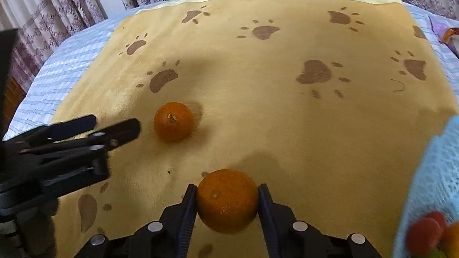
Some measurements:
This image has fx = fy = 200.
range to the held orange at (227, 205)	9.9 centimetres
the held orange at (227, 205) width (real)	3.5 centimetres
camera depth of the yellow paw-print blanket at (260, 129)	17.1 centimetres
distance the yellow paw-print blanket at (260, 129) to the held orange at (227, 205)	8.9 centimetres
